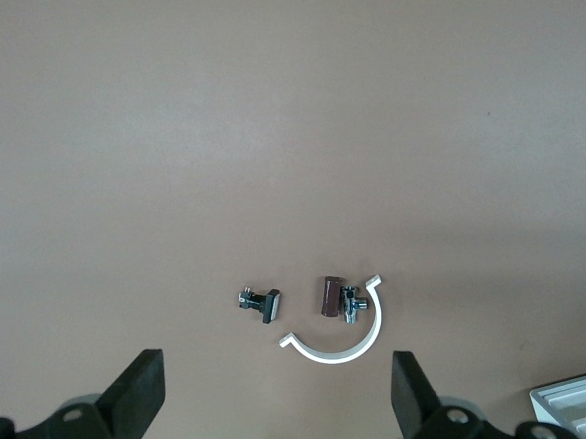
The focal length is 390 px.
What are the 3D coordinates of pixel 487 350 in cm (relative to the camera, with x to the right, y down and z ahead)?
(32.7, 22.0, 63.6)

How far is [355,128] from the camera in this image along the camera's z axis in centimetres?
60.9

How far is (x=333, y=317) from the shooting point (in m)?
0.650

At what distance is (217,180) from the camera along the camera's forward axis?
25.08 inches

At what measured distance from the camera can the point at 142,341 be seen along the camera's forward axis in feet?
2.241

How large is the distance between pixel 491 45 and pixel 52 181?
737mm

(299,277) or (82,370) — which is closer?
(299,277)

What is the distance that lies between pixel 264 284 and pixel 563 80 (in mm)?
564

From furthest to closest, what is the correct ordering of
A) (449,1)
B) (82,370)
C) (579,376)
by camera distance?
(82,370), (579,376), (449,1)

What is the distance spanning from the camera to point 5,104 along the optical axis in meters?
0.649

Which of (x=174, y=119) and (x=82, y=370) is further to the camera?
(x=82, y=370)

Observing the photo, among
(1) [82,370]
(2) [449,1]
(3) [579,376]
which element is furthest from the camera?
(1) [82,370]

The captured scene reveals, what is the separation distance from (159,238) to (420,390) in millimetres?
601

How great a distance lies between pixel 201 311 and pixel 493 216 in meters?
0.508

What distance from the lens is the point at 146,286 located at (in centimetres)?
67.0

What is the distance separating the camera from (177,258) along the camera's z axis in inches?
25.95

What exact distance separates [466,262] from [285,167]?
33.2 cm

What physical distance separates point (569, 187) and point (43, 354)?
0.939 metres

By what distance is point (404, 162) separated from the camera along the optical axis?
2.001 ft

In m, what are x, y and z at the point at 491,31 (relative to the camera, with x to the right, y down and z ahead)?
(0.298, -0.283, 0.575)

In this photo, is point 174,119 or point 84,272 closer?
point 174,119

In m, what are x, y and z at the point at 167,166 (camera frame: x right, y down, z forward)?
(-0.205, -0.087, 0.641)

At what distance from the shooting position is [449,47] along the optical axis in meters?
0.583
